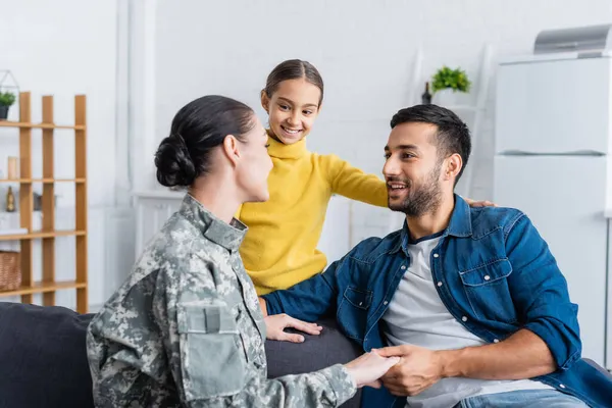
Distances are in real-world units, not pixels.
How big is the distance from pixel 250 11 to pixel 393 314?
12.4 ft

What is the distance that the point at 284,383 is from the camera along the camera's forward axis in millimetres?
1506

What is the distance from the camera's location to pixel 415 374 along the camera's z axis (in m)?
1.89

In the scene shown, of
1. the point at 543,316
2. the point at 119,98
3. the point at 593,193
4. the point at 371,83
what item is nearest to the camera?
the point at 543,316

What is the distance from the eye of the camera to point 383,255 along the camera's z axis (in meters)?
2.25

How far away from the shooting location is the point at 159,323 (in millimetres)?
1430

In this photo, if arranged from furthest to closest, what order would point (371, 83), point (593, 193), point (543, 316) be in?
point (371, 83), point (593, 193), point (543, 316)

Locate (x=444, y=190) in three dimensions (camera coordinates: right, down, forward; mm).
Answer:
(392, -39, 2217)

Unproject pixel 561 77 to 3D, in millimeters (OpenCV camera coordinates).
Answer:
(1288, -640, 3938)

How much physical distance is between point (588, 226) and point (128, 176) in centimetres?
349

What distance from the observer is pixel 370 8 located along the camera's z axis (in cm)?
495

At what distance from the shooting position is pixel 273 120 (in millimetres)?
2551

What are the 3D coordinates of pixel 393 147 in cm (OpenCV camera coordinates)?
(25, -16, 224)

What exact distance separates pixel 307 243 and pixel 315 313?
0.33m

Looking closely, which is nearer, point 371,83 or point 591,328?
point 591,328

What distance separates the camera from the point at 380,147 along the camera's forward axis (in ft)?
16.1

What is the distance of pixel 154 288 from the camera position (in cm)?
146

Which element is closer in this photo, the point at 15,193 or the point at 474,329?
the point at 474,329

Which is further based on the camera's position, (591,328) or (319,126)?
(319,126)

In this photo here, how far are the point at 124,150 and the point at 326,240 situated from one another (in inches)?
83.0

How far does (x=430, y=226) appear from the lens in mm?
2211

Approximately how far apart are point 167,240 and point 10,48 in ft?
14.3

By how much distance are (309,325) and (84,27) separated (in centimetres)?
427
